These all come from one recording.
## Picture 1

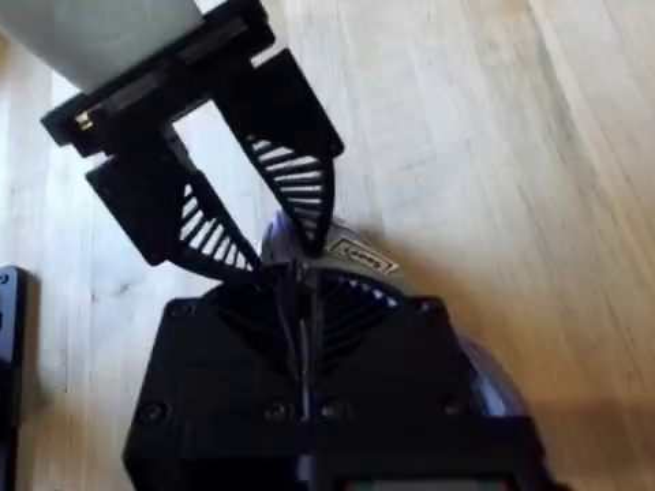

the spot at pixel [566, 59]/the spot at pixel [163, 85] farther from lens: The spot at pixel [566, 59].
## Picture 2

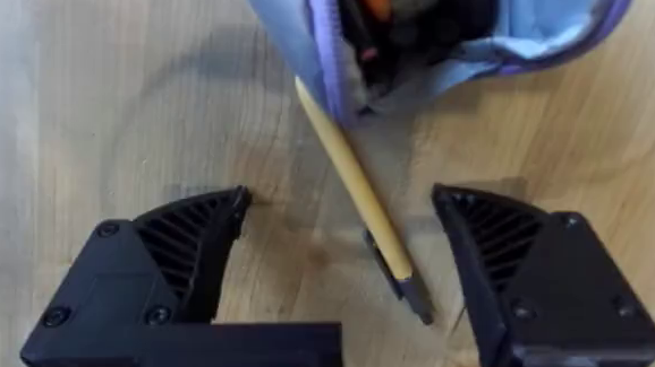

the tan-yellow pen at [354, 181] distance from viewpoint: 19.7 cm.
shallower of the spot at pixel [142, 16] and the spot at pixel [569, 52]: The spot at pixel [569, 52].
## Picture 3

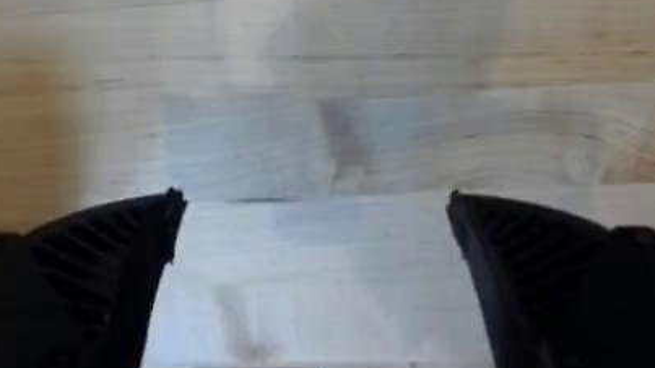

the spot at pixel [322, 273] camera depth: 29.1 cm.
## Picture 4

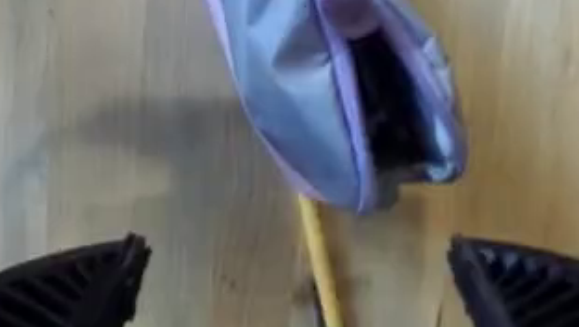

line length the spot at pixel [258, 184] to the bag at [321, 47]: 11.9 cm.
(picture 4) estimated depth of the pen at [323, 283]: 38.3 cm.
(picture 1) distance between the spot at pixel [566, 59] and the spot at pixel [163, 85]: 29.2 cm.
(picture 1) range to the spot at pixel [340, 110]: 38.3 cm.
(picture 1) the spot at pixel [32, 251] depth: 39.9 cm.
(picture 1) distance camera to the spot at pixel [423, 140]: 36.1 cm.
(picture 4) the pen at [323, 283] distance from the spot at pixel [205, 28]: 15.4 cm.
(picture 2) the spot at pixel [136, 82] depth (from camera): 19.0 cm.
